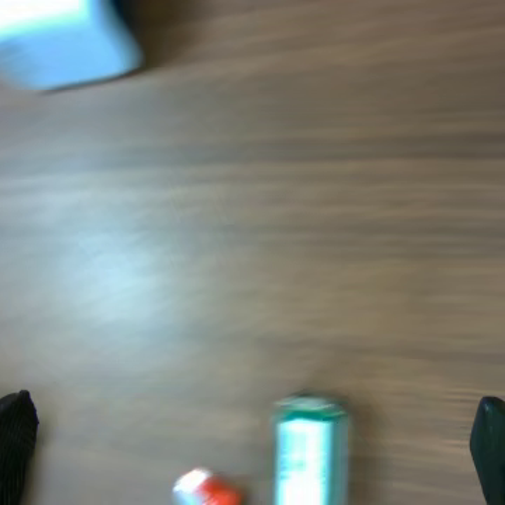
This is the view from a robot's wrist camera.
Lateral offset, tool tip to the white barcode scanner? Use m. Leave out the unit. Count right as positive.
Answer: -0.115
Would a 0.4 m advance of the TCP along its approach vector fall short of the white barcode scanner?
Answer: no
